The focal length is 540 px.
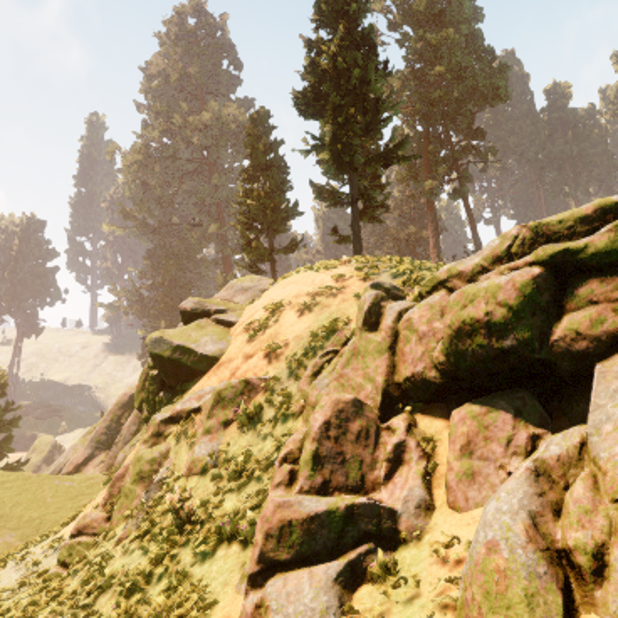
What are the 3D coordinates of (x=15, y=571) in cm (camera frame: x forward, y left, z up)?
(1729, 791, -708)

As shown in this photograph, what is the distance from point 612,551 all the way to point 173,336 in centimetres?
1490

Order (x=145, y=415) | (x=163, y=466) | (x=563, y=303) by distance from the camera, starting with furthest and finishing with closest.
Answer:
(x=145, y=415), (x=163, y=466), (x=563, y=303)

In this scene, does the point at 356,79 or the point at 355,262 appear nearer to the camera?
the point at 355,262

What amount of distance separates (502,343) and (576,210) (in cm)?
307

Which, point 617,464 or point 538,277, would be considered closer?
point 617,464

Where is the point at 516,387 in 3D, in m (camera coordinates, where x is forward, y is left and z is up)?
(10.05, -3.98, -1.46)

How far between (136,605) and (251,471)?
10.00ft

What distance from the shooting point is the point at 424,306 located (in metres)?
12.0

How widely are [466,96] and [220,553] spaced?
152 feet

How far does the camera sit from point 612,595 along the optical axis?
573 centimetres

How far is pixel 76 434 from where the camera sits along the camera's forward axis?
3407 inches

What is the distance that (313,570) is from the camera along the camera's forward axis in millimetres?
8604

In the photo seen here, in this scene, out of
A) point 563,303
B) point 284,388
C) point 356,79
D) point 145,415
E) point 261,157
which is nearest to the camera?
point 563,303

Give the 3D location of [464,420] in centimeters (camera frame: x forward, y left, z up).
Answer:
(978, -286, -198)

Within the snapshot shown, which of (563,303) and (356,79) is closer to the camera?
(563,303)

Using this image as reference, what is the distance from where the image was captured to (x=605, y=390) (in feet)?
26.1

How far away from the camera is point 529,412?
9241 mm

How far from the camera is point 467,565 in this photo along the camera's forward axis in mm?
7294

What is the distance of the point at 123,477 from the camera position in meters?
17.0

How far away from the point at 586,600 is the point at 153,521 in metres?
9.89

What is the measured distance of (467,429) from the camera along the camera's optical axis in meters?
9.63

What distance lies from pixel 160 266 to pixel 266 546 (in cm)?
6656
